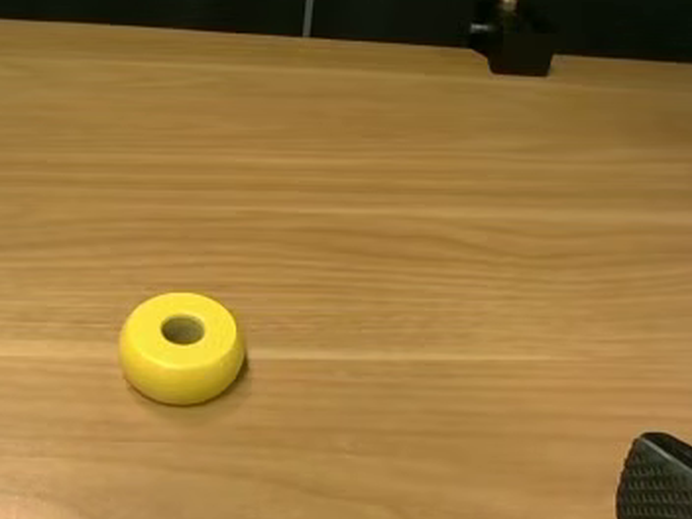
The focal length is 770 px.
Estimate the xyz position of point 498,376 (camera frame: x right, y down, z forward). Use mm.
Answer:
(62, 48, 332)

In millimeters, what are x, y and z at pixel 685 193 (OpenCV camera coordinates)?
(202, -41, 490)

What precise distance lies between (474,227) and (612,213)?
9.0 centimetres

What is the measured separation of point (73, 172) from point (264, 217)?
4.24 inches

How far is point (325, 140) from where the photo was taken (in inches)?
18.59

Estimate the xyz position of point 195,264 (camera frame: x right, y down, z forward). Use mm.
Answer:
(-71, 2, 356)

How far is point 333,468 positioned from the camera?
279 mm

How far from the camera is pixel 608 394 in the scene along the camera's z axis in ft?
1.102

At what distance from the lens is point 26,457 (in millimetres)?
256

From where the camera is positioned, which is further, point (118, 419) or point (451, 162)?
point (451, 162)

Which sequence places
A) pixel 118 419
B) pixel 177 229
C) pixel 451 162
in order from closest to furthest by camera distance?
pixel 118 419 → pixel 177 229 → pixel 451 162

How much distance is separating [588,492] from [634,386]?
0.223 feet

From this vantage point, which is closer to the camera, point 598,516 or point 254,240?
point 598,516

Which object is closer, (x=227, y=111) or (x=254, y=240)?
(x=254, y=240)

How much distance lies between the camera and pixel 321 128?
48.6 centimetres

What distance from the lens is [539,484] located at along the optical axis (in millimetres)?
291

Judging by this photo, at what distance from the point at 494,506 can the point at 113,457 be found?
5.25 inches

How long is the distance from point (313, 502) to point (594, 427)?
0.399 feet

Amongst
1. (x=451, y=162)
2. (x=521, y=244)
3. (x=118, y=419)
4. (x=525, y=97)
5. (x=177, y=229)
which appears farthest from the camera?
(x=525, y=97)

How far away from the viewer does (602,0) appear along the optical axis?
73.8cm

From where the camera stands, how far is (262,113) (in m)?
0.489

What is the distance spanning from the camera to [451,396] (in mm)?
319

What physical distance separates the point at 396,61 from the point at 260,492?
1.333 feet
